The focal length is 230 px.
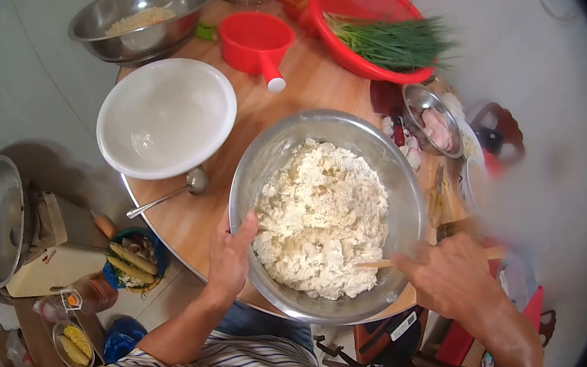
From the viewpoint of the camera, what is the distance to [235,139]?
0.477 m

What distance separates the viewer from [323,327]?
3.495ft

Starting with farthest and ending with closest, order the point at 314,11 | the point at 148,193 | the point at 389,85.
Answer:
the point at 389,85 > the point at 314,11 > the point at 148,193

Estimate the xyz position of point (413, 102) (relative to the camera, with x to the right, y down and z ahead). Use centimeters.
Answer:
(41.0, -26.8, 67.0)

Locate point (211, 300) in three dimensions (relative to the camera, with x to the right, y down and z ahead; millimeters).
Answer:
(-107, 158, 267)

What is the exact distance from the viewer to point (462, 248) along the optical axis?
0.188 m

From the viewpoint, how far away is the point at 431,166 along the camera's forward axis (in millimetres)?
640

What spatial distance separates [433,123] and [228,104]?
2.104 feet

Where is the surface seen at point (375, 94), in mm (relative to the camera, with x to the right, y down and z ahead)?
(259, -273, 653)

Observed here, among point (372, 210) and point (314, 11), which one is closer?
point (372, 210)

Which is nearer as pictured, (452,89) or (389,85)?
(389,85)

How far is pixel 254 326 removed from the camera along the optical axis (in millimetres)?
458

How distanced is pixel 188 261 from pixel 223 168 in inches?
7.66

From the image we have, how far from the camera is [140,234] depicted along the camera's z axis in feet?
2.585

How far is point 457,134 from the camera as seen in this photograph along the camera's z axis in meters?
0.650

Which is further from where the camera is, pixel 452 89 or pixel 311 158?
pixel 452 89

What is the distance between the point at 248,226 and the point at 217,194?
0.502 ft

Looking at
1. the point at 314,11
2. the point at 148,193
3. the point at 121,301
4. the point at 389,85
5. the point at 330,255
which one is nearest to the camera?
the point at 330,255

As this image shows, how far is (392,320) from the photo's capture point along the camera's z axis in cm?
74.9

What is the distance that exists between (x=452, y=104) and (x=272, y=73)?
0.814m

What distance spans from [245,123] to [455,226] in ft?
1.951

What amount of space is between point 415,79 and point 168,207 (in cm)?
72.9

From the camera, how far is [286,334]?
0.483 meters
